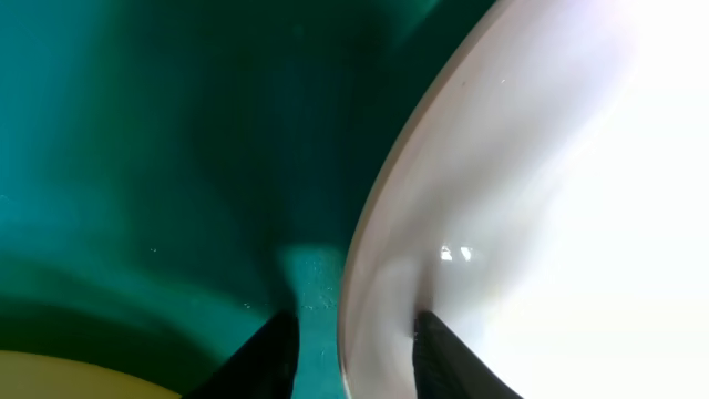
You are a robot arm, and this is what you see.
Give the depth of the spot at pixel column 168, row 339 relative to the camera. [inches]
around 4.1 in
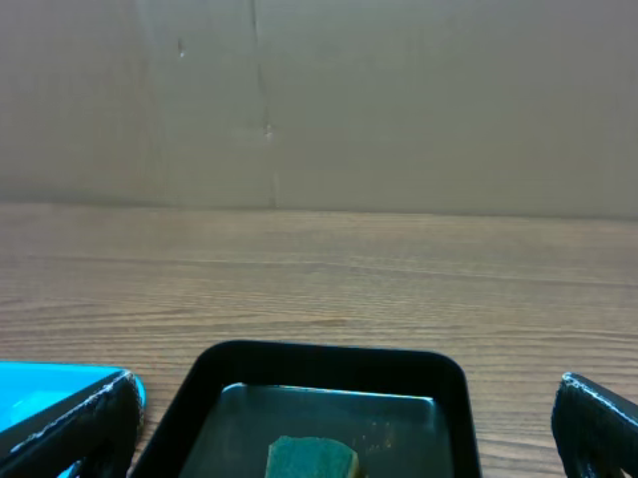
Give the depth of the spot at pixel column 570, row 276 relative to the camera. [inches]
around 17.9 in
